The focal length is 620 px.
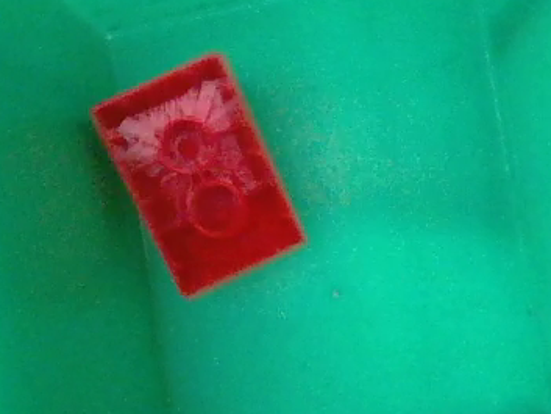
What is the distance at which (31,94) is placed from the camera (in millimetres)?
121

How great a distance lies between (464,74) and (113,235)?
94mm

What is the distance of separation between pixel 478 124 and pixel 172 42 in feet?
0.264

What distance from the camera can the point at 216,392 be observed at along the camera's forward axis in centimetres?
16.0

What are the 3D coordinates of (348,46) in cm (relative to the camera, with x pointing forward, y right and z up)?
(15.8, 1.9, 4.1)

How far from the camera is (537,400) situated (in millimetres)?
147

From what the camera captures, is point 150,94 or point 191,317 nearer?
point 150,94

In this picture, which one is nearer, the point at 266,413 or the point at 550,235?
the point at 550,235

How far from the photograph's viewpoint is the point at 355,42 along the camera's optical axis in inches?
6.20

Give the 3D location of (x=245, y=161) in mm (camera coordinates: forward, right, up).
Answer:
(136, -6, 10)

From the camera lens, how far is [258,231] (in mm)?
137

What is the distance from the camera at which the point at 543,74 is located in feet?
0.398

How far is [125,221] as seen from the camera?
152 mm

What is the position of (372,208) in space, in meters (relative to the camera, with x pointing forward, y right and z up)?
(0.155, 0.025, -0.001)

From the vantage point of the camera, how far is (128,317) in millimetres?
143

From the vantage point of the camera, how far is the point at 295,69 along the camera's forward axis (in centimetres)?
15.9

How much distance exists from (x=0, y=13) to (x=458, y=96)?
103mm

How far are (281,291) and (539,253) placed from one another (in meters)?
0.063

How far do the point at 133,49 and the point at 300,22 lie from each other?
4.4 cm

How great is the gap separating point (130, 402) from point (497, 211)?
0.098 meters

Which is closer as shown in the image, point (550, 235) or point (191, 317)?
point (550, 235)
